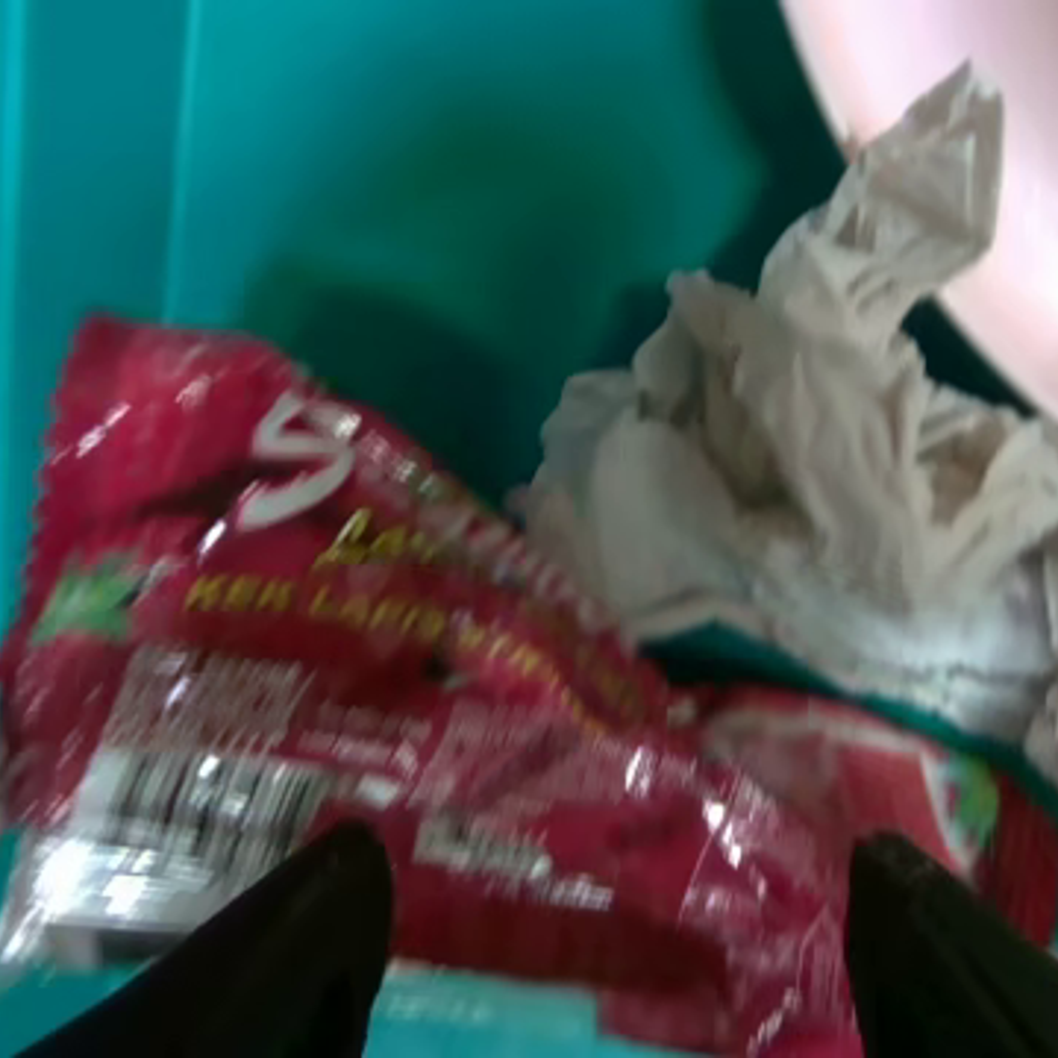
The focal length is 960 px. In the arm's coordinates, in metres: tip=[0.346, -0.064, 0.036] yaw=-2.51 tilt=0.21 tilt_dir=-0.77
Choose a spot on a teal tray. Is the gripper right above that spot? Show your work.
Teal tray: at (407, 186)
Going straight down, the gripper lands at: (625, 716)
Error right in the image ≈ -0.027 m
Error up in the image ≈ 0.068 m
Image right, in the arm's axes = (cos(yaw), sin(yaw)) = (cos(-2.51), sin(-2.51)) = (-0.807, -0.590)
Image up, in the arm's axes = (-sin(yaw), cos(yaw)) = (0.590, -0.807)
Move = error right * image right + error up * image up = -0.027 * (-0.807, -0.590) + 0.068 * (0.590, -0.807) = (0.062, -0.039) m
Target = tip + move = (0.346, -0.064) + (0.062, -0.039) = (0.408, -0.103) m
Distance to move = sqrt(0.062^2 + (-0.039)^2) = 0.073 m
Lined up (within 0.02 m)? 0.073 >= 0.02, so no
